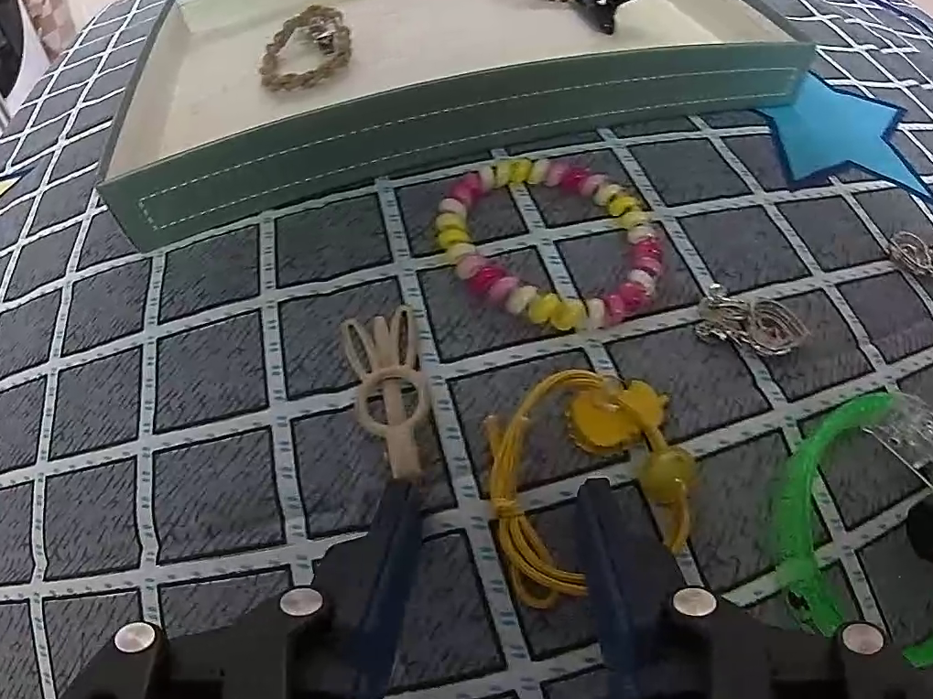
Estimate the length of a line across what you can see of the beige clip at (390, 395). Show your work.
Physical span: about 1.8 cm
Endpoints: (355, 402), (427, 389)
Span in pixels = sqrt((427 - 355)^2 + (402 - 389)^2) = 73 px
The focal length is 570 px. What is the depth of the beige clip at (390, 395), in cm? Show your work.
Depth = focal length * physical span / span in pixels = 570 * 1.8 / 73 = 14.1 cm
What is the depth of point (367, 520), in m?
0.126
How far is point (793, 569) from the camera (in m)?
0.109
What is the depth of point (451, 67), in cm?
22.4
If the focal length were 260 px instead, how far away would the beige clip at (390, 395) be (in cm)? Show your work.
Depth = focal length * physical span / span in pixels = 260 * 1.8 / 73 = 6.4 cm
